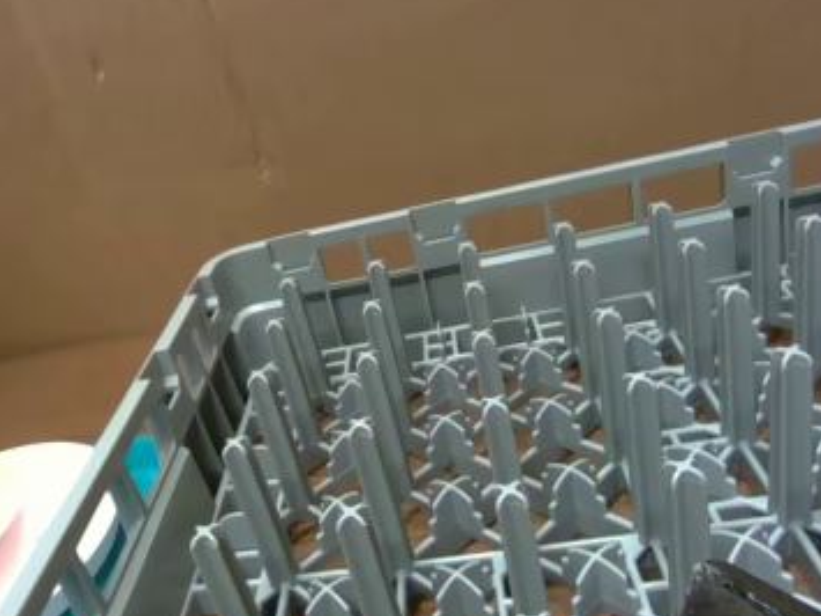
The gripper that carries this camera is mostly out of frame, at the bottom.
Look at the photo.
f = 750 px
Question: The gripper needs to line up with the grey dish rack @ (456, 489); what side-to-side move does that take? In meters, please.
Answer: Just about 0.059 meters right.

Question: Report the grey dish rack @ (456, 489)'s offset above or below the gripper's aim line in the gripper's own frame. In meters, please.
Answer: The gripper should go 0.133 meters down.

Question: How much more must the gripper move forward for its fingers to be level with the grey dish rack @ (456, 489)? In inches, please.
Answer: That'd be 7.8 inches.

